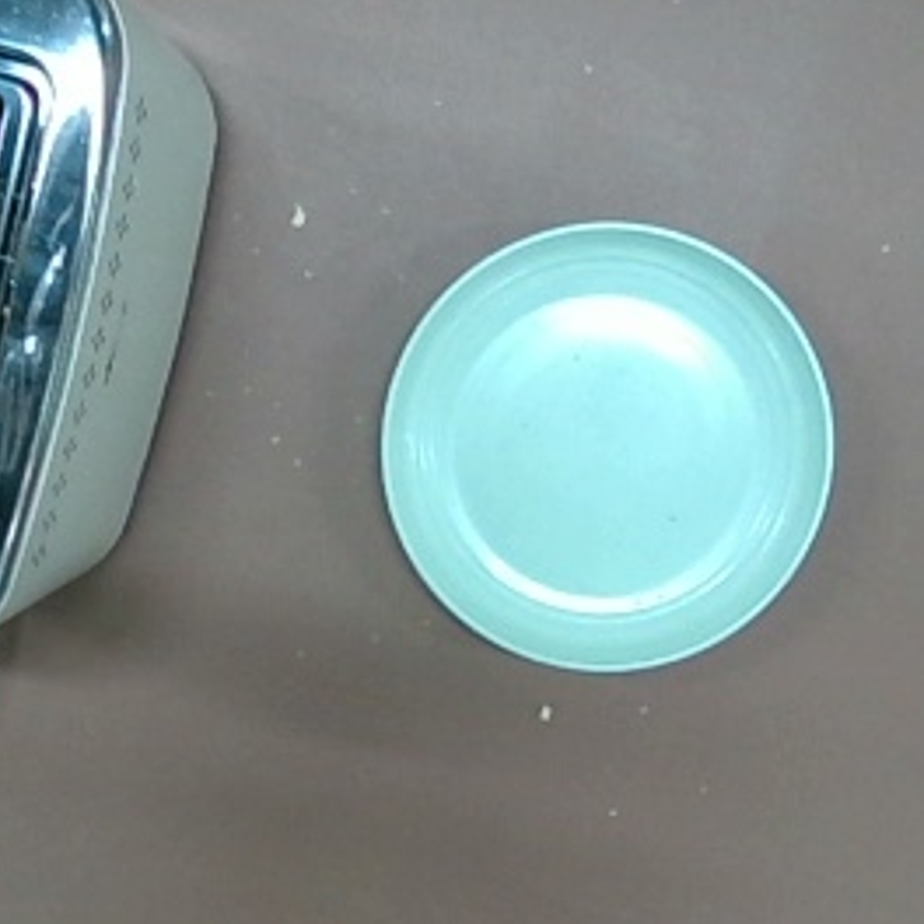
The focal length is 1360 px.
(1) Is the breadth of the mint-green plate at column 610, row 407 smaller than 27 centimeters? Write 1 for yes and 0 for no.
Solution: 1
(2) From the camera, how far is the mint-green plate at column 610, row 407?
Solution: 61.1 centimeters.
